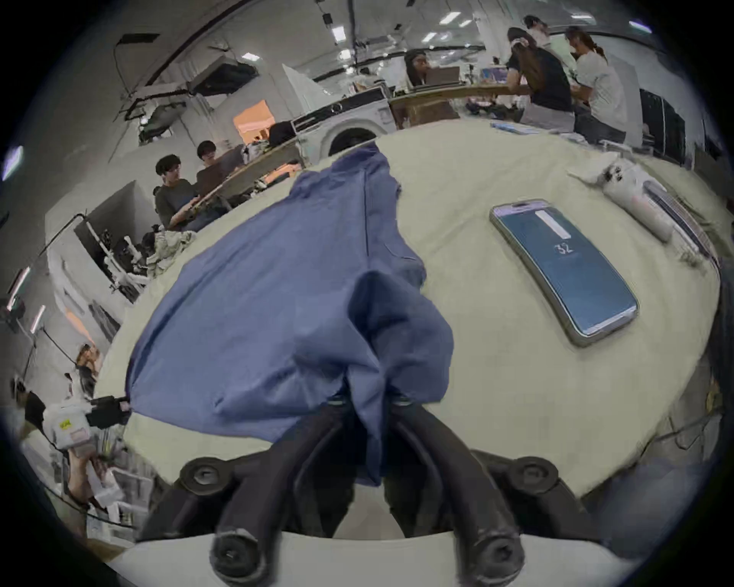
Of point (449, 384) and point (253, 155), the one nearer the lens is point (449, 384).
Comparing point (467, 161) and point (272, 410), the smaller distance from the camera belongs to point (272, 410).
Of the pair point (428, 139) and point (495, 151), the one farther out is point (428, 139).
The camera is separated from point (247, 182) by 1330 mm.
